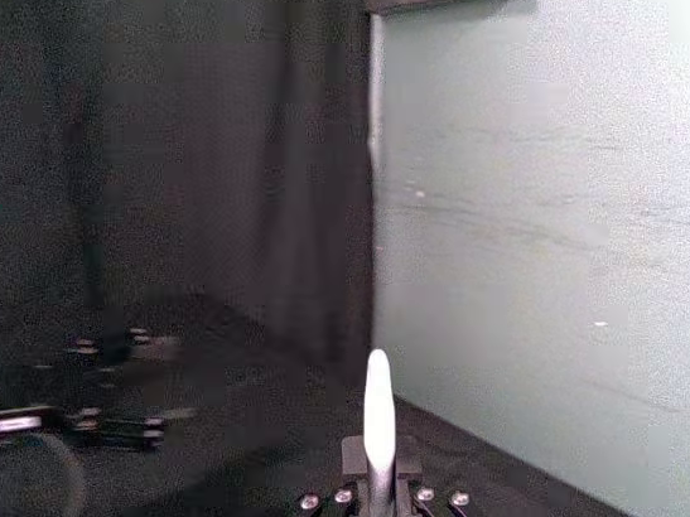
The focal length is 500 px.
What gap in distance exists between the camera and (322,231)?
0.92m

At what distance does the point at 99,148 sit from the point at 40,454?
1.477ft

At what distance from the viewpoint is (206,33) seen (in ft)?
2.50

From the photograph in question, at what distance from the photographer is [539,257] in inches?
28.71

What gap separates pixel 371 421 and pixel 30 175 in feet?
2.36

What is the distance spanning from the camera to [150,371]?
60.9 centimetres

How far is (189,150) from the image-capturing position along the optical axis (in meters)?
0.81

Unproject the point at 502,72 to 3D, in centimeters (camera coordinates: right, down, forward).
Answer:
(22.7, -26.9, 71.7)

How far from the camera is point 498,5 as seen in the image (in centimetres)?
70.1

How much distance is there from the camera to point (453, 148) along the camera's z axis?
0.80m

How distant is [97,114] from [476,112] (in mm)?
560

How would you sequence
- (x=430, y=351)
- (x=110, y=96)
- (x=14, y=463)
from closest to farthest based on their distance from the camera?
1. (x=14, y=463)
2. (x=110, y=96)
3. (x=430, y=351)

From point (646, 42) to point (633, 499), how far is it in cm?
61.3

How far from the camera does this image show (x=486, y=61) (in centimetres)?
73.1

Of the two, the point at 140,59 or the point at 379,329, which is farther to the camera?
the point at 379,329

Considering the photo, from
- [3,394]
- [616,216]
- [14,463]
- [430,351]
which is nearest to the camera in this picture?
[3,394]

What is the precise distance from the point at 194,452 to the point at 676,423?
0.60 metres

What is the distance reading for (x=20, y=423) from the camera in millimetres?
328

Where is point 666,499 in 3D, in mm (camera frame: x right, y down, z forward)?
(437, 329, 665)

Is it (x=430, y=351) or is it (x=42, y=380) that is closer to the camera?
(x=42, y=380)

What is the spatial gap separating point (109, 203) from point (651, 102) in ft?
2.50

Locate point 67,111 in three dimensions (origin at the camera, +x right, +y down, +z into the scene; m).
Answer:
(-0.389, -0.206, 0.694)

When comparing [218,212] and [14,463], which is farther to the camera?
[218,212]
